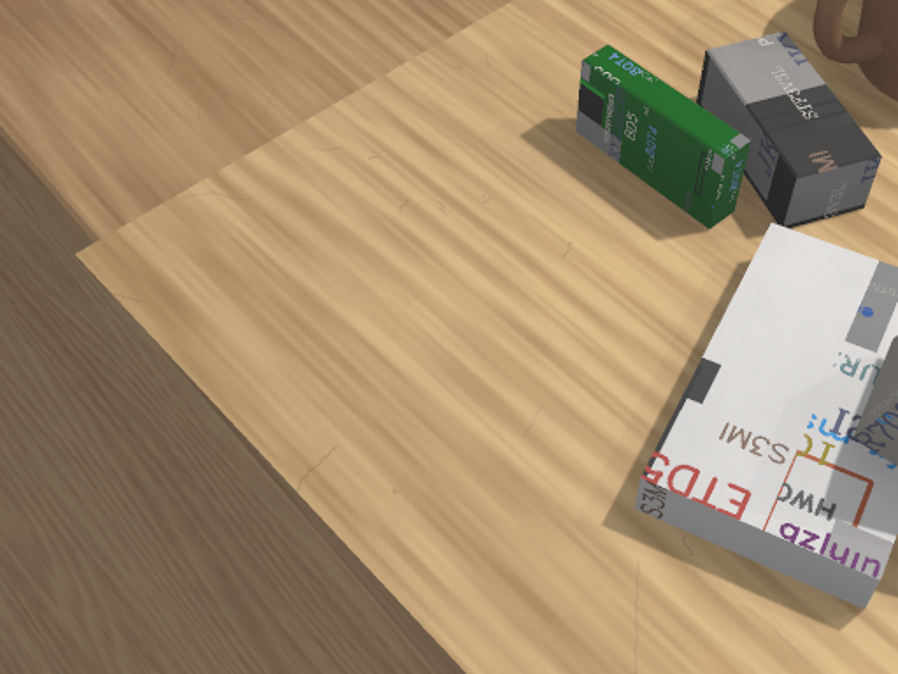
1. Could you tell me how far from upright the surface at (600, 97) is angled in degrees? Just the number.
0
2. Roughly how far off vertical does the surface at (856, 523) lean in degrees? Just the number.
90
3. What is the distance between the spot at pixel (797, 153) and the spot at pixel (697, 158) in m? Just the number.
0.035
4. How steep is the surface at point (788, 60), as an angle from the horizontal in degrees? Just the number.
0
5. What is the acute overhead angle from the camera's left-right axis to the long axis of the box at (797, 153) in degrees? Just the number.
71
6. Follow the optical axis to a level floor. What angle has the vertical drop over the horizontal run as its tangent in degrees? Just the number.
52
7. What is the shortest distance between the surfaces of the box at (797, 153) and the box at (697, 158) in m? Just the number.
0.012
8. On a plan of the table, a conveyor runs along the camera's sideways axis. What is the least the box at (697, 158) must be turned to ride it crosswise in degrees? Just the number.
40
